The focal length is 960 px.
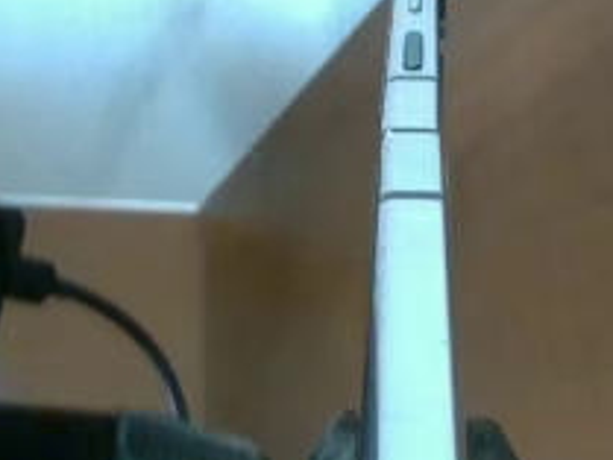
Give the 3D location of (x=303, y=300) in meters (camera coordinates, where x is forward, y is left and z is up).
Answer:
(0.787, -0.001, -0.055)

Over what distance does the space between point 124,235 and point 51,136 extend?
19.1 centimetres

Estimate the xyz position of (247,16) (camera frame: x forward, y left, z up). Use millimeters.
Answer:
(704, 42, 159)

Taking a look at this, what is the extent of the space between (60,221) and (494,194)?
24.37 inches

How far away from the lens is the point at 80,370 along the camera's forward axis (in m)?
0.954

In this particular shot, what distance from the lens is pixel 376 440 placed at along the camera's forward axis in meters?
0.081

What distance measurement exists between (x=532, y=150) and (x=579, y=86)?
5.0cm

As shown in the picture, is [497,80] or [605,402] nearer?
[605,402]

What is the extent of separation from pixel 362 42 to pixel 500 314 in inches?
10.70

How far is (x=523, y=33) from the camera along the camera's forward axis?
20.32 inches

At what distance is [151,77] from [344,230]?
20.9 centimetres

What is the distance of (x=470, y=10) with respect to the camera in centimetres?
56.8

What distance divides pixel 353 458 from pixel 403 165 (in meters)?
0.034

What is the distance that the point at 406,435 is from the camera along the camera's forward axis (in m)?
0.080

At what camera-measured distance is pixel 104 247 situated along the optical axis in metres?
1.042

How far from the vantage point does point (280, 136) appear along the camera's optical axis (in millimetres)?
862

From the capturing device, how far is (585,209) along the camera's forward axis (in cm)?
46.1

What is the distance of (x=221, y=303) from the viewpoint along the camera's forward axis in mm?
983

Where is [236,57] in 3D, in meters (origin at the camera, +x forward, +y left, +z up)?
(0.763, 0.054, 0.139)
